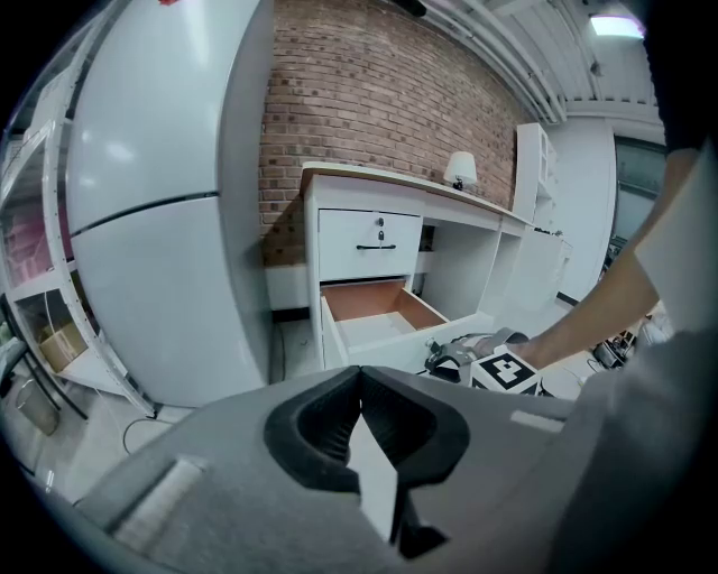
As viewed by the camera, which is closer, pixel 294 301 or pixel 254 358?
pixel 254 358

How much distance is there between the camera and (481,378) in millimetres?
164

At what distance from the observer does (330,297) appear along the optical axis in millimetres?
504

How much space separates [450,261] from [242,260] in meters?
1.049

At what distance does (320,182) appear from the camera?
347 millimetres

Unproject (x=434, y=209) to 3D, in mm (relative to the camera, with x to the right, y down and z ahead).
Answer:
(242, -251, 497)

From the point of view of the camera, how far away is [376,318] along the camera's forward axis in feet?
1.919

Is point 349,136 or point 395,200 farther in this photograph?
point 349,136

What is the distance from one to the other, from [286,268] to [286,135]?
705mm

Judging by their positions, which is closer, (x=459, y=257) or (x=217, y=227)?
(x=217, y=227)

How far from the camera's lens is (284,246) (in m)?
0.864

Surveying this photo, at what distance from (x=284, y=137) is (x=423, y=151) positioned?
2.792ft

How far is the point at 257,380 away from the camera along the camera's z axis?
44.9cm

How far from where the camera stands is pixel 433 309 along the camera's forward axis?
450 mm

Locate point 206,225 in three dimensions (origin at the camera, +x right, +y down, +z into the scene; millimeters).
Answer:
(-292, -115, 248)

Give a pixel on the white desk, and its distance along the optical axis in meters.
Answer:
(381,183), 0.397 meters

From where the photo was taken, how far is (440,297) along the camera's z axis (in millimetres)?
1067

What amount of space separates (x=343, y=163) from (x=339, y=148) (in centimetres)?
8.4
